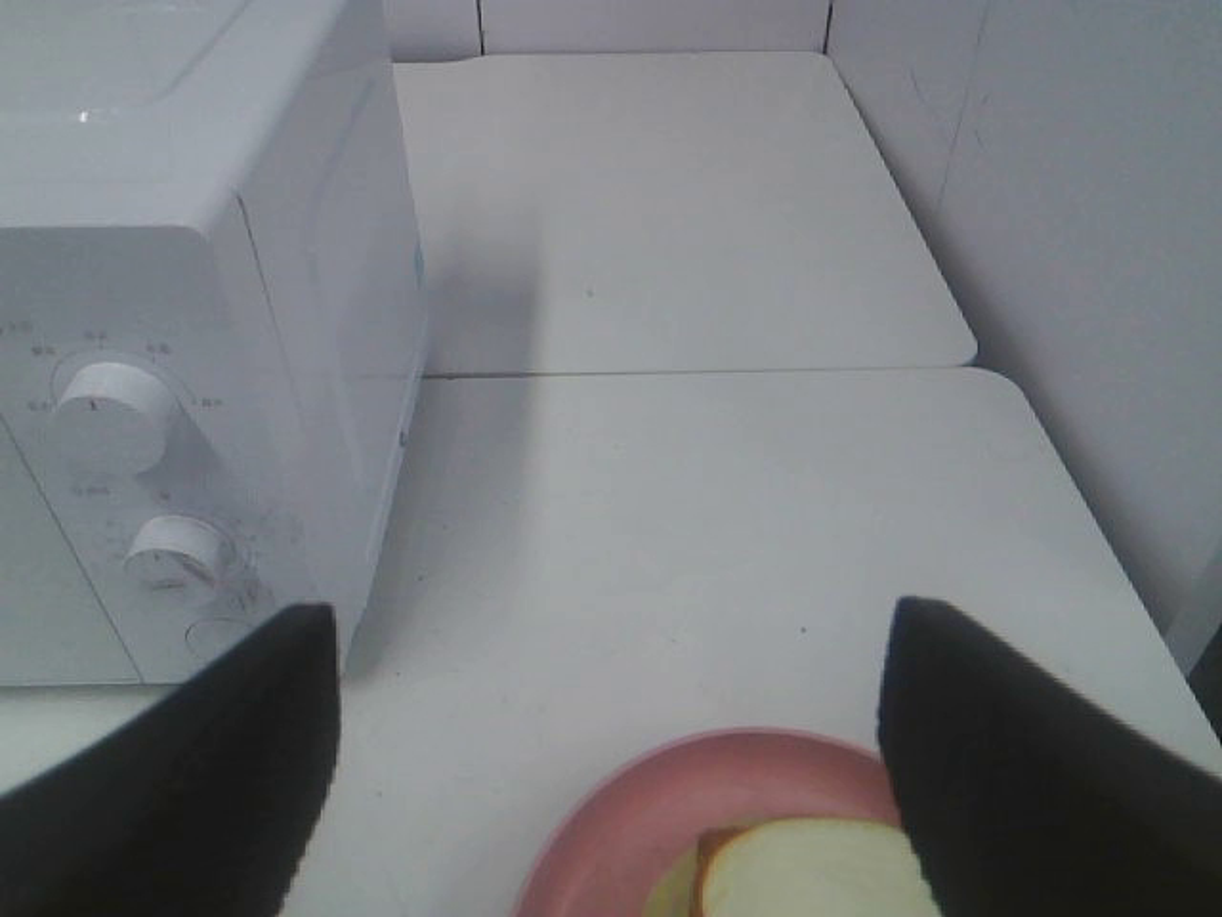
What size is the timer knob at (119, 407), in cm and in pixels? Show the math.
Real size ~ 4.0 cm
Edge pixels: (93, 467), (137, 367)
Size in pixels = sqrt((137 - 93)**2 + (467 - 367)**2) = 109 px
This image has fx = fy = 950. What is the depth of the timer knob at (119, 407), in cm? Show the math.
Depth = focal length * real size / size in pixels = 950 * 4.0 / 109 = 34.9 cm
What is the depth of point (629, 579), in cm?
51.2
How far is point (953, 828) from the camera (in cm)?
10.2
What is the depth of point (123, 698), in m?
0.461
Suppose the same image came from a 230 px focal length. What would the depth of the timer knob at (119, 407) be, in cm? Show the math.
Depth = focal length * real size / size in pixels = 230 * 4.0 / 109 = 8.4 cm
